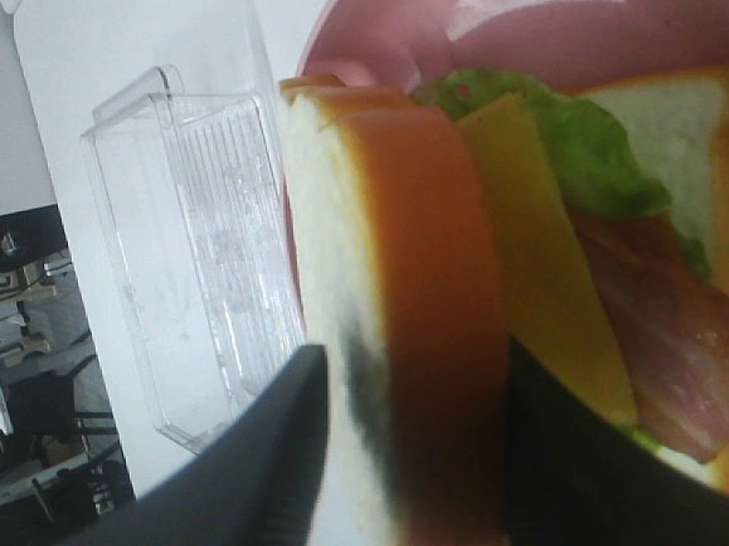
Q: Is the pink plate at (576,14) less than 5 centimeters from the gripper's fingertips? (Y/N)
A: N
